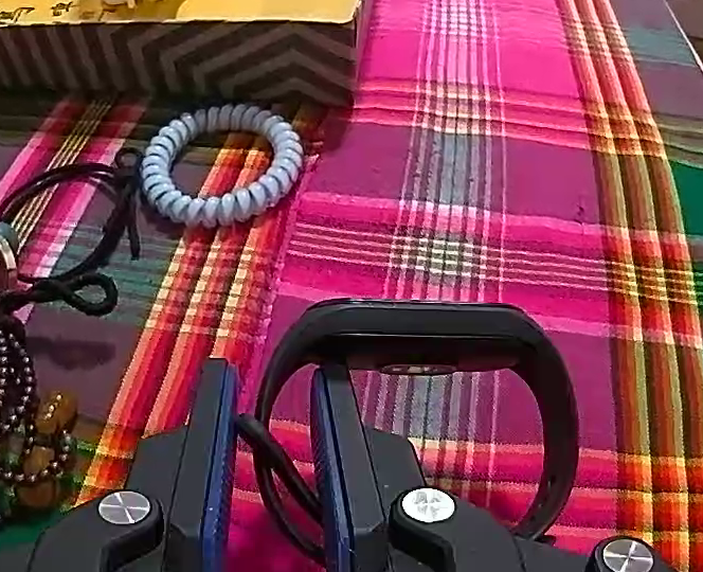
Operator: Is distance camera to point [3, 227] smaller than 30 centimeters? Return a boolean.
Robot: True
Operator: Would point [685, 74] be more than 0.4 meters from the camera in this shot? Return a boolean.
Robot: False
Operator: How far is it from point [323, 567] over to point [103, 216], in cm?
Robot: 12.8 centimeters
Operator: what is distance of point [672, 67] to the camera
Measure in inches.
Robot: 10.1 inches
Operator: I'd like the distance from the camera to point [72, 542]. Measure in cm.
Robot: 6.8 centimeters
